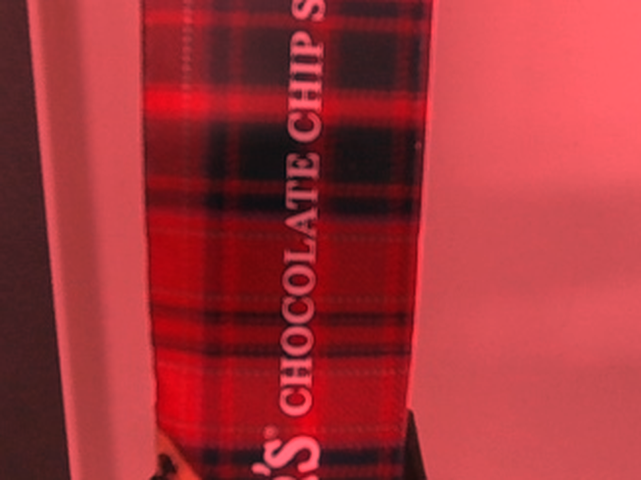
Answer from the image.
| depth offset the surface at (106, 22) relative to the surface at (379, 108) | 0.095 m |
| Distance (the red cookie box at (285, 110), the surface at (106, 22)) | 0.114 m |
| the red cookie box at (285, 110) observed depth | 0.100 m |
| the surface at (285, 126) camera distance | 0.101 m |
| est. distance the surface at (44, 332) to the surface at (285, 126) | 0.143 m |
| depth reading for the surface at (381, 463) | 0.109 m |
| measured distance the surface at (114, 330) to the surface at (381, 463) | 0.125 m |
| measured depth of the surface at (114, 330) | 0.215 m |
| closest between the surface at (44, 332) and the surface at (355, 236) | the surface at (355, 236) |
